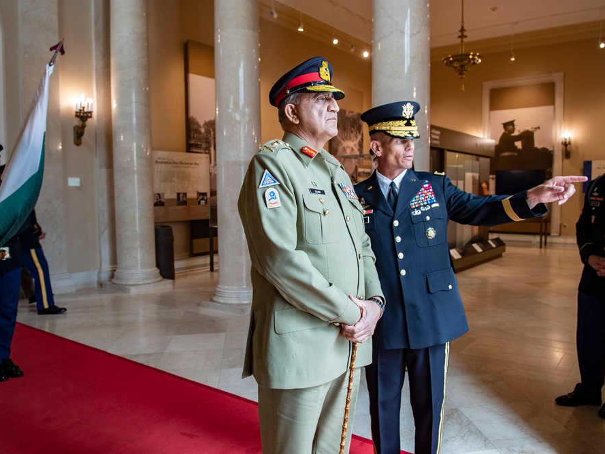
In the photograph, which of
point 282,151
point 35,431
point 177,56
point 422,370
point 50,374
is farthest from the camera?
point 177,56

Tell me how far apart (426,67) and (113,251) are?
6.05 meters

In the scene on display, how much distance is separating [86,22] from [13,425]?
21.8 feet

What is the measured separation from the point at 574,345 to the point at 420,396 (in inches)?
125

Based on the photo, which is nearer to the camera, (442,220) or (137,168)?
(442,220)

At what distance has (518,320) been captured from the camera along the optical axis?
18.3 feet

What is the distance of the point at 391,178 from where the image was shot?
2.32m

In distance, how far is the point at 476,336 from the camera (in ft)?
16.2

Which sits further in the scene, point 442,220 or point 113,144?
point 113,144

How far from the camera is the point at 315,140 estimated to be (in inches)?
69.3

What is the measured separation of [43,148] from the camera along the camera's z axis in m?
3.58

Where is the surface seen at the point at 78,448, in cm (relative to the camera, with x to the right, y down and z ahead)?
(-127, 126, 273)

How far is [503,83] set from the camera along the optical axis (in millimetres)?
15100

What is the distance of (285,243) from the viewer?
1.53 m

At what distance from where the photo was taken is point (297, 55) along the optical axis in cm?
1312

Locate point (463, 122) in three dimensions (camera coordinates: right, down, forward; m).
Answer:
(5.39, -3.48, 15.90)

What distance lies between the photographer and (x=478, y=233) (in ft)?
34.6

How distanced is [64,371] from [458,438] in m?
3.13

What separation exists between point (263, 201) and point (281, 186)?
81 millimetres

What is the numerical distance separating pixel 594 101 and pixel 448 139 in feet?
24.6

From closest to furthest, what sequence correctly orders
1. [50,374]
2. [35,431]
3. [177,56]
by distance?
[35,431], [50,374], [177,56]

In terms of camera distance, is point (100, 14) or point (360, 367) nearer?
point (360, 367)

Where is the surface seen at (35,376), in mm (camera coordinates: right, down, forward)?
(-2158, 1209, 3895)
